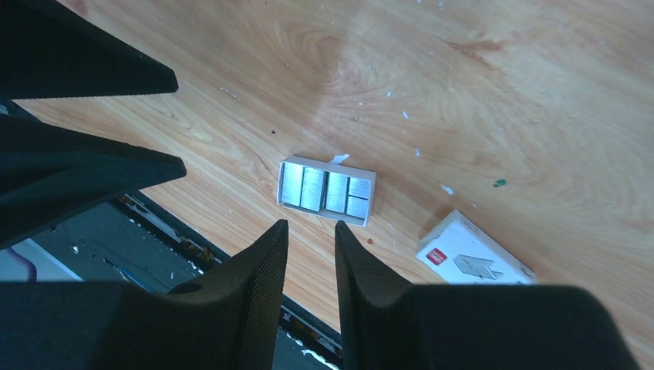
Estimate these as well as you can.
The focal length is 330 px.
Give a pixel on a white staple box, and its distance along the optical axis in centimeters. Answer missing if you can't see it. (472, 259), 17.0 centimetres
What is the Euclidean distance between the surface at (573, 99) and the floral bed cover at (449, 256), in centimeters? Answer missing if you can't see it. missing
